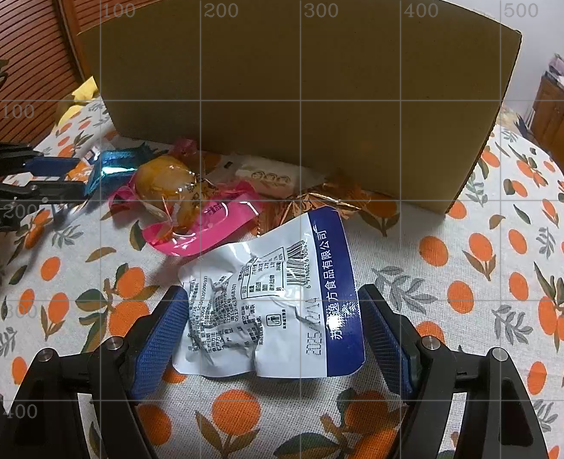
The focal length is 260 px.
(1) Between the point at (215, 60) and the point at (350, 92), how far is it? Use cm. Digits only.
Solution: 7.7
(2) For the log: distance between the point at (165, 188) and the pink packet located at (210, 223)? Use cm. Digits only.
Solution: 3.1
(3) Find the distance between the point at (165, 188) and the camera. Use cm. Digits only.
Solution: 13.0
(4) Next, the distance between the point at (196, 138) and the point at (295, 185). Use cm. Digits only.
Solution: 9.3
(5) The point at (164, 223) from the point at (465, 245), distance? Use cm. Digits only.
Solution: 17.6
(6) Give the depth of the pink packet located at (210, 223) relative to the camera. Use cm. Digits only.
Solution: 13.4
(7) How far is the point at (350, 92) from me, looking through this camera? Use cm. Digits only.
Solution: 11.4
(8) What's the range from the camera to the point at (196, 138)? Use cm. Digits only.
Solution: 18.7
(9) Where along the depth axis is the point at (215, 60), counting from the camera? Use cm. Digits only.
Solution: 12.4
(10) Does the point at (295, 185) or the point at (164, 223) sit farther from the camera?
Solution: point at (295, 185)
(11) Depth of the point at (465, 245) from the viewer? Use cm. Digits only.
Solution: 13.6
